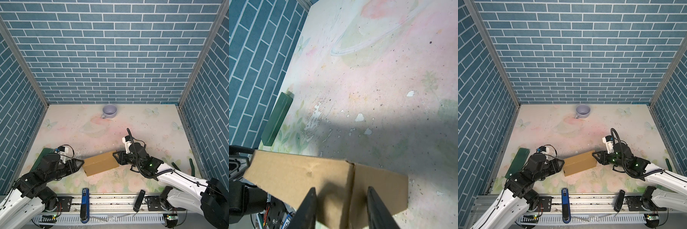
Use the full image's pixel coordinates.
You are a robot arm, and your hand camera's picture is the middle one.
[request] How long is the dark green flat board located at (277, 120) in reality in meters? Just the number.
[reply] 0.202
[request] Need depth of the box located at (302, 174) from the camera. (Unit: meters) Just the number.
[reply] 0.118
